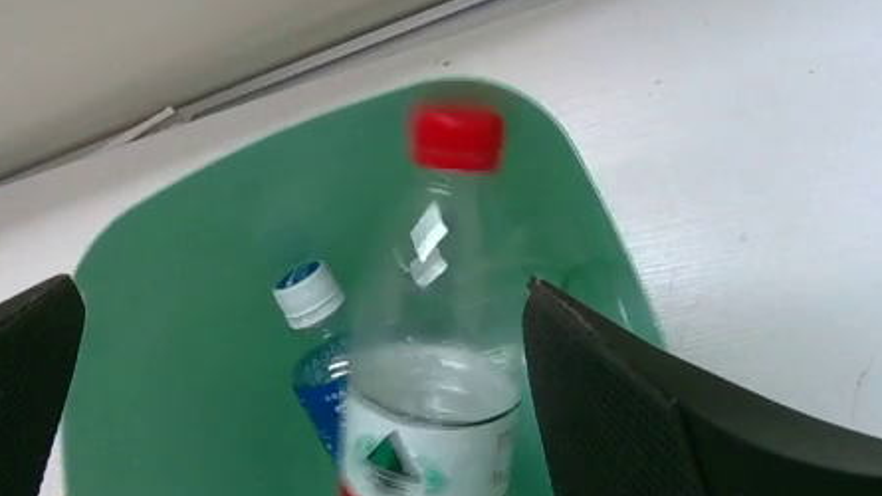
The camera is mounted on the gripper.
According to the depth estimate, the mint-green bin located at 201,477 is 333 mm from the camera.
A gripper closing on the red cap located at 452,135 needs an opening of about 30 mm.
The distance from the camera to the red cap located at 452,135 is 260 mm.
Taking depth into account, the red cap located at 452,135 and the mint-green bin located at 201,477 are 184 mm apart.
